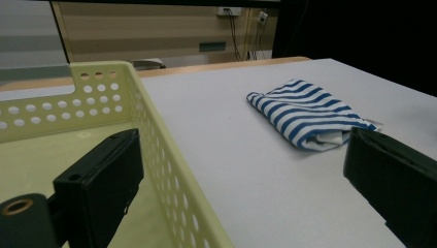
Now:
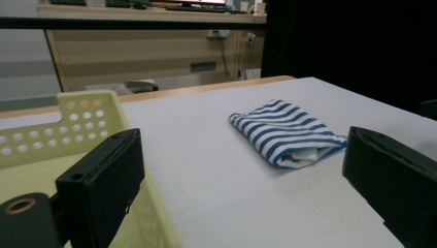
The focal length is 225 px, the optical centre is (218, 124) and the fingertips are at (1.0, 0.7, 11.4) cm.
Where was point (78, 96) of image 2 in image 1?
[92, 67]
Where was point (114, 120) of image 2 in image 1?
[130, 94]
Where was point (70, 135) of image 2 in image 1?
[84, 109]
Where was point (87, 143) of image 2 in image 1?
[101, 117]
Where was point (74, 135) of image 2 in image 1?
[88, 109]
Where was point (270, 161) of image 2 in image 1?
[294, 142]
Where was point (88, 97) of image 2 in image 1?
[102, 68]
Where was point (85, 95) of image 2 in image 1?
[99, 66]
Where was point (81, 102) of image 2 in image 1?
[96, 74]
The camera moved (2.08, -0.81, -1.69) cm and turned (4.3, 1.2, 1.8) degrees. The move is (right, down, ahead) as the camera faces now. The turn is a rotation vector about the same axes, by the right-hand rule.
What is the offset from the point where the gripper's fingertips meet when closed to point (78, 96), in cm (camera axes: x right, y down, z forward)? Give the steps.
Match in image 1: (92, 67)
Lens distortion: small
With the camera's turn undone = (92, 67) rotated by (-4.3, -1.2, -1.8) degrees = (86, 88)
Disparity in x = 86 − 78 = 8 px, too small to triangulate
Depth by eye ≈ 28.0 cm
Right of the camera ≈ -17.6 cm
Down from the camera ≈ -3.5 cm
From the fingertips = (right, down, depth) − fingertips = (-17.6, -3.5, 28.0) − (1.0, 0.7, 11.4) = (-18.6, -4.2, 16.6) cm
Between the fingers? no
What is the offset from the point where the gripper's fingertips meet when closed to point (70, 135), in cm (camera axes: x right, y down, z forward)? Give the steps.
Match in image 1: (84, 109)
Lens distortion: small
With the camera's turn undone = (84, 109) rotated by (-4.3, -1.2, -1.8) degrees = (78, 130)
Disparity in x = 78 − 70 = 8 px, too small to triangulate
Depth by eye ≈ 29.1 cm
Right of the camera ≈ -19.4 cm
Down from the camera ≈ 1.5 cm
From the fingertips = (right, down, depth) − fingertips = (-19.4, 1.5, 29.1) − (1.0, 0.7, 11.4) = (-20.4, 0.8, 17.7) cm
Between the fingers? no
